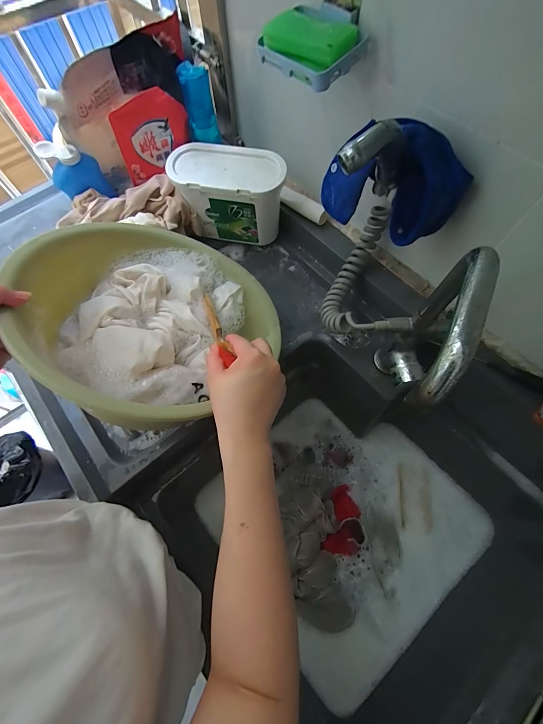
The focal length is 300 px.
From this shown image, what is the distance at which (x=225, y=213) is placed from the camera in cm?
57.6

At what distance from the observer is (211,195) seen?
53.7 cm

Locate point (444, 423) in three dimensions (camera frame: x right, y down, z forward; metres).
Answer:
(0.332, 0.119, 0.580)

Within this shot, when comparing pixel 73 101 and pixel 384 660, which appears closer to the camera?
pixel 73 101

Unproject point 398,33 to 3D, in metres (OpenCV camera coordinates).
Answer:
(0.499, -1.288, 1.182)

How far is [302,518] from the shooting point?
609 mm

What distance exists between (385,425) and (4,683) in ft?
2.201

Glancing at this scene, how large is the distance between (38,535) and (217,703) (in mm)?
215

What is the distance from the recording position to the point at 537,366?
1.491 ft

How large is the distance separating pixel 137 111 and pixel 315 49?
0.302 meters

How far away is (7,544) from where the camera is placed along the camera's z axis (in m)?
0.256

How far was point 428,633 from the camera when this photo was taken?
536 mm

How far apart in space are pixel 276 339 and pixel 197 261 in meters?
0.202

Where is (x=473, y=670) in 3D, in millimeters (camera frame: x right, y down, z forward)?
(302, 461, 450)

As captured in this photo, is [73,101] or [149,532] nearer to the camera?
[149,532]

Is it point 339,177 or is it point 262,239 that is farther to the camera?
point 262,239

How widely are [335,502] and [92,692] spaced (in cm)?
52.8

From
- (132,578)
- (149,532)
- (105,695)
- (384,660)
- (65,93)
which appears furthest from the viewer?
(384,660)

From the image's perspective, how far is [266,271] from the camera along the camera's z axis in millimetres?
658

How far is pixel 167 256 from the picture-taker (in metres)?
0.520

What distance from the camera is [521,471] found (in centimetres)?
54.2

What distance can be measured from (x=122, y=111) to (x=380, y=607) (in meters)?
0.969

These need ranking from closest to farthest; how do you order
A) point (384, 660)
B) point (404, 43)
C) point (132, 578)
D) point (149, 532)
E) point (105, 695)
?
point (105, 695) < point (132, 578) < point (149, 532) < point (384, 660) < point (404, 43)
